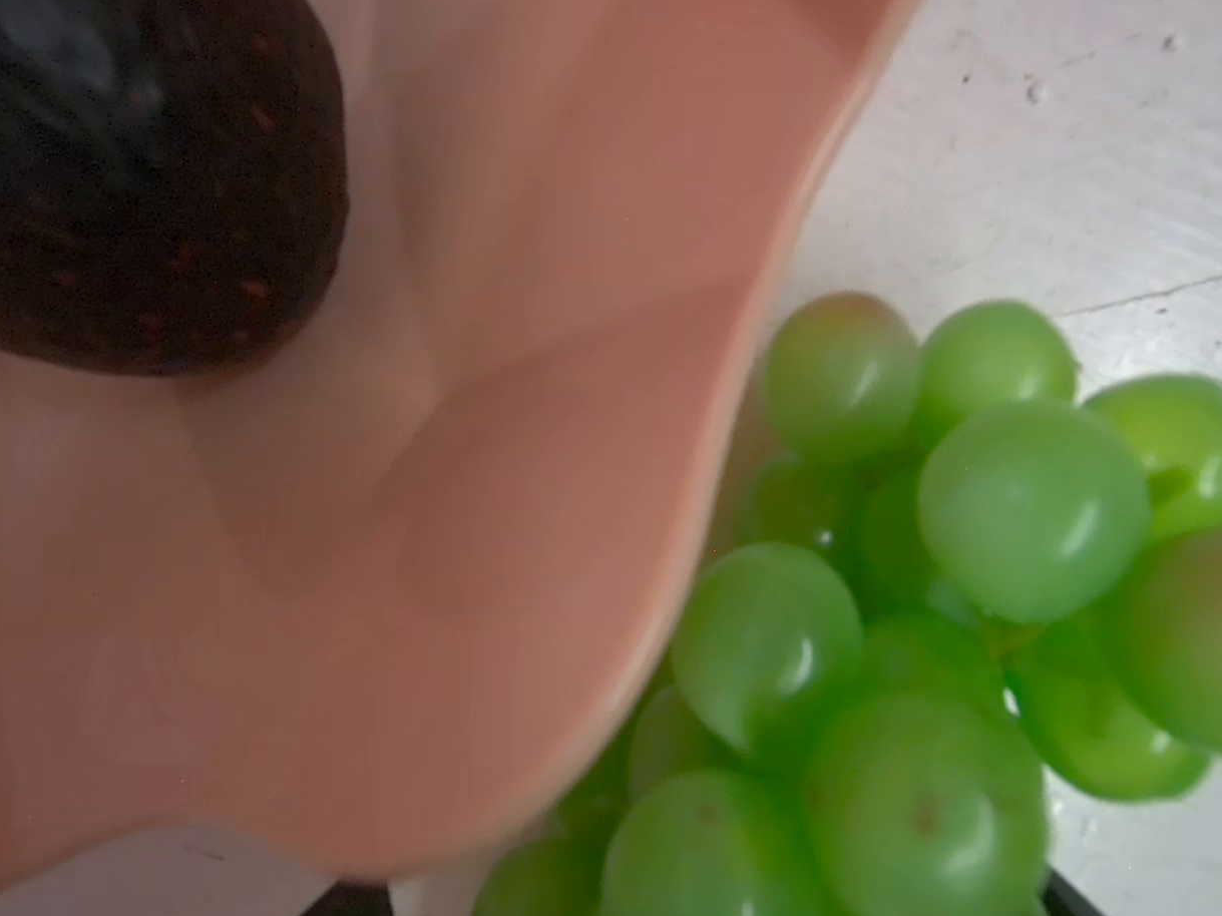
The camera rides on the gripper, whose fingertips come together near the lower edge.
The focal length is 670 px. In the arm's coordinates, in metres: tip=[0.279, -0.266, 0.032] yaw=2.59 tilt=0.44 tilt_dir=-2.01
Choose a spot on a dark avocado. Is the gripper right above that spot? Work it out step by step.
Dark avocado: at (33, 126)
Going straight down, the gripper lands at: (684, 912)
Gap right in the picture ~ -0.055 m
Gap up in the picture ~ 0.084 m
Picture right, in the arm's axes = (cos(yaw), sin(yaw)) = (cos(2.59), sin(2.59)) = (-0.852, 0.524)
Picture up, in the arm's axes = (-sin(yaw), cos(yaw)) = (-0.524, -0.852)
Move = gap right * picture right + gap up * picture up = -0.055 * (-0.852, 0.524) + 0.084 * (-0.524, -0.852) = (0.003, -0.100) m
Goal = tip + move = (0.279, -0.266) + (0.003, -0.100) = (0.282, -0.366) m
Distance to move = sqrt(0.003**2 + (-0.100)**2) = 0.100 m
Lined up (within 0.02 m)? 0.100 >= 0.02, so no
